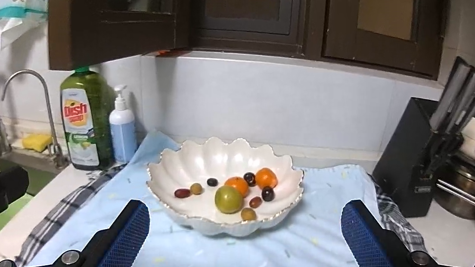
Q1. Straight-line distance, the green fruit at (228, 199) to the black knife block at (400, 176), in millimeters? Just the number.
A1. 347

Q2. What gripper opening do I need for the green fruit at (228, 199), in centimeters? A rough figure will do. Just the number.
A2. 5

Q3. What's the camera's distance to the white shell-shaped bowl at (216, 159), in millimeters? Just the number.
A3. 585

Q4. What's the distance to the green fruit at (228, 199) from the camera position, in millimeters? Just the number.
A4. 438

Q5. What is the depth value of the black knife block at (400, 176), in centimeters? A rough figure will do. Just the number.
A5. 47

